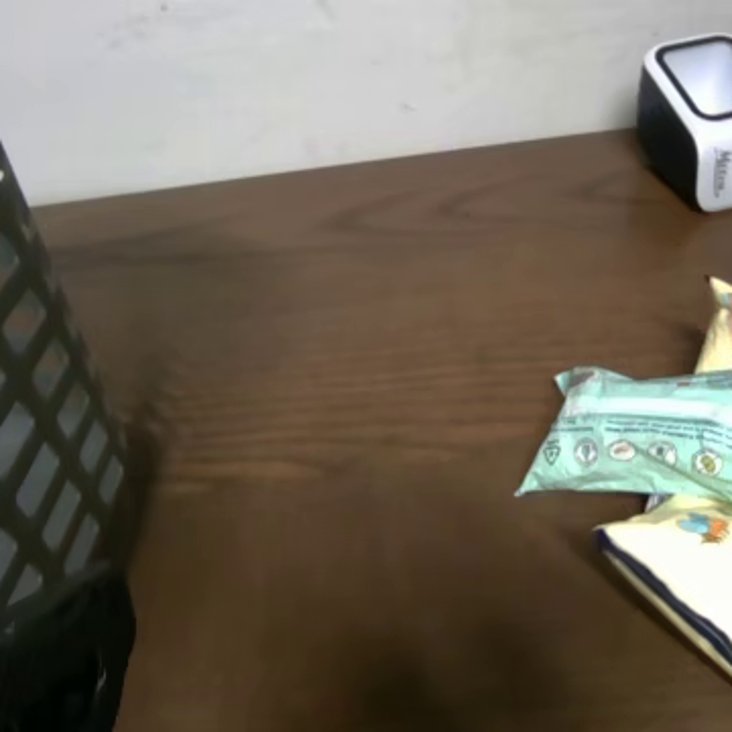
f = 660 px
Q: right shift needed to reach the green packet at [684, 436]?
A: yes
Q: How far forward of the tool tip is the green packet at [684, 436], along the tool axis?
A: 17.2 cm
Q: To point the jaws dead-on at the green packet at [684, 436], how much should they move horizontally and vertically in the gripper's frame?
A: 10.5 cm right, 8.0 cm down
